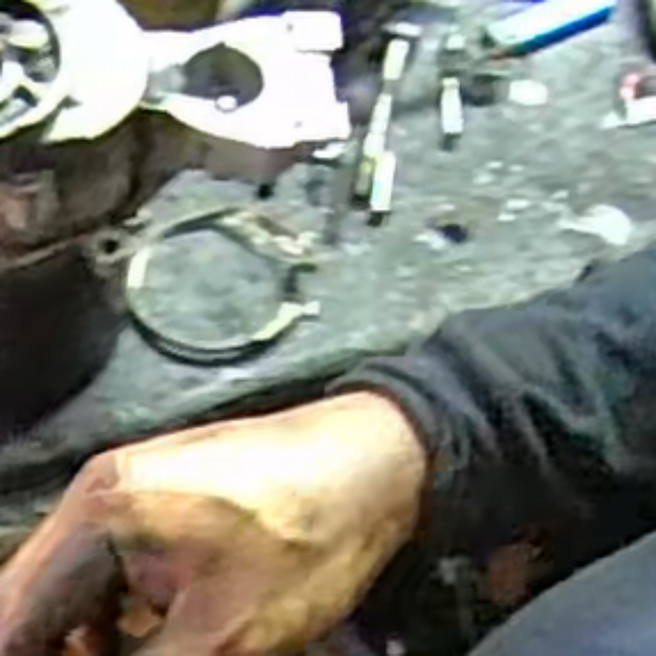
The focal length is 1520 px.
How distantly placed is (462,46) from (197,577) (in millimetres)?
496

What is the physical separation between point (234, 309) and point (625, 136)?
0.812ft

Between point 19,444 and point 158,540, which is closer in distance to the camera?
point 158,540

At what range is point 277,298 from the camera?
0.762m

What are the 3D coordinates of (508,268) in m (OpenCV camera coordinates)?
(0.091, -0.030, 0.782)

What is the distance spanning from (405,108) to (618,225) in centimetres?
12.9

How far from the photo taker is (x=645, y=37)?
887mm

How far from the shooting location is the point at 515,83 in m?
0.850

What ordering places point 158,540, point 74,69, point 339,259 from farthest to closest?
point 339,259, point 74,69, point 158,540

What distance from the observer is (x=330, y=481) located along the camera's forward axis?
0.446 m

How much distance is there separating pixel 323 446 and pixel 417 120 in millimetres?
401

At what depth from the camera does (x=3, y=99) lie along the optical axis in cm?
56.2

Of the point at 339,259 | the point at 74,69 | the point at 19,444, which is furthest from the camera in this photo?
the point at 339,259

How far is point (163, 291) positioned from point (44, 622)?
0.334 metres

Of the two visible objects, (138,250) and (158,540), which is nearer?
(158,540)

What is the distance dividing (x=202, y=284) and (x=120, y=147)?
17.7 cm

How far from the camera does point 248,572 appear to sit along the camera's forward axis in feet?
1.409

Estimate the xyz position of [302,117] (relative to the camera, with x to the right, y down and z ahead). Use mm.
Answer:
(-10, -84, 605)

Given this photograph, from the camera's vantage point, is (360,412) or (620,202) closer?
(360,412)

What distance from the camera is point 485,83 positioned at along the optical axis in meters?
0.845

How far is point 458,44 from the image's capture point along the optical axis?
2.800ft

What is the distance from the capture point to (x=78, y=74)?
57.7 centimetres

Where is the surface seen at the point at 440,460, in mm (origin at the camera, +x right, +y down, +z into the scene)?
(32, 39, 448)
